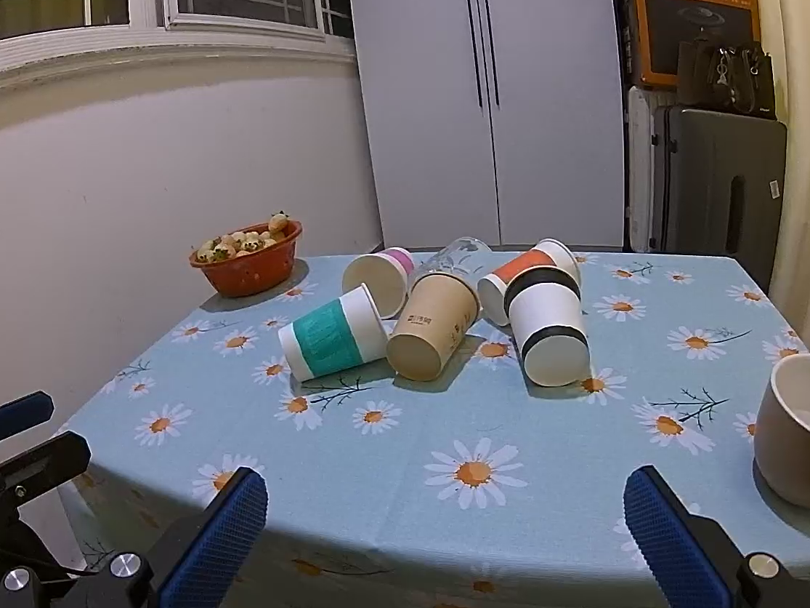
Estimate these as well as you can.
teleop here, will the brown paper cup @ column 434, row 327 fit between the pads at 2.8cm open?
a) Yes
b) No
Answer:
b
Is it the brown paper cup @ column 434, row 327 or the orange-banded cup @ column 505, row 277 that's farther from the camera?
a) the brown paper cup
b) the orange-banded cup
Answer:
b
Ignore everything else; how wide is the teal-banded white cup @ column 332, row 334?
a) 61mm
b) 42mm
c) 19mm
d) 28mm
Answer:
a
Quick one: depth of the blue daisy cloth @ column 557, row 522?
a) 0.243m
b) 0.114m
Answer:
a
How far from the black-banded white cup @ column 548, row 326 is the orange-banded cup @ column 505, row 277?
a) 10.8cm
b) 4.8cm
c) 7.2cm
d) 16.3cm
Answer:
a
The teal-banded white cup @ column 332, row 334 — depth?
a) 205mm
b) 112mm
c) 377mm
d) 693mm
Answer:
c
